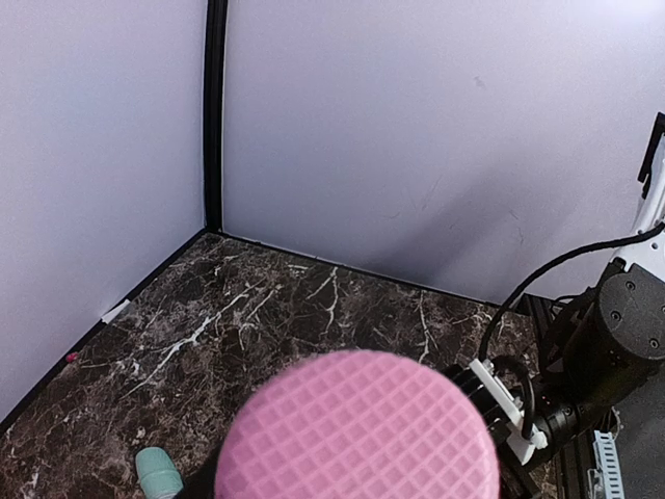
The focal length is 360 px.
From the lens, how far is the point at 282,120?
663mm

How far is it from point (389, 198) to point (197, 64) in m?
0.46

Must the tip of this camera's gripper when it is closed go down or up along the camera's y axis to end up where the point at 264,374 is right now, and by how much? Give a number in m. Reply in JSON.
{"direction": "down", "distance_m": 0.115}

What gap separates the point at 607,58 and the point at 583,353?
57.9cm

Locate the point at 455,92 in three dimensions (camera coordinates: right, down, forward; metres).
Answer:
(0.226, -0.273, 0.543)

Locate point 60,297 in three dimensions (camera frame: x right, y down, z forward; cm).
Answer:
(-38.8, 6.9, 42.4)

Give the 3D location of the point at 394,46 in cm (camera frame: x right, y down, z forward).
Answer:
(12.0, -35.0, 53.3)

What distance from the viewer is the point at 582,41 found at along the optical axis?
41.8 cm

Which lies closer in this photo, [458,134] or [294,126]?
[458,134]

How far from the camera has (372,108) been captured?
0.60 meters

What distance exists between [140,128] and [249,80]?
241mm

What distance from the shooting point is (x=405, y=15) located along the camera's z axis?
19.67 inches

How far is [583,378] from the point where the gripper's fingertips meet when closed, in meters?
0.16

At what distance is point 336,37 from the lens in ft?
1.82

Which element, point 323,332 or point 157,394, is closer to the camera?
point 157,394

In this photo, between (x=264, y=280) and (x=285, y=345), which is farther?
(x=264, y=280)

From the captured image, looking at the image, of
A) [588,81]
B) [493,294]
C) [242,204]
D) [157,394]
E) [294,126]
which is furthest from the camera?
[242,204]

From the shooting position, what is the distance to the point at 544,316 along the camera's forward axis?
62.3cm

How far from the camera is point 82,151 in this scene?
40.9 cm

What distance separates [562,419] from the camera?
0.547 ft

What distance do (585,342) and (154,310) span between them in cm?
57.0

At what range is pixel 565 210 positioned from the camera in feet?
1.89

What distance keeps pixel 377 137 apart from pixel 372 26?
0.674 feet

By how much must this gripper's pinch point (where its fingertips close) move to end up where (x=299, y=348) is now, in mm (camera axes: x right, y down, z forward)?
(-38, 90, 423)

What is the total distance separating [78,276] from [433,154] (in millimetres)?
631

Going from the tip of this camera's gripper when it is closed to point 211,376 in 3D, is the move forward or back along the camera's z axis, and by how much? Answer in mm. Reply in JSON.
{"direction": "forward", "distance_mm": 357}

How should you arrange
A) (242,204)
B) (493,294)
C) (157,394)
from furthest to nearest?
(242,204) → (493,294) → (157,394)
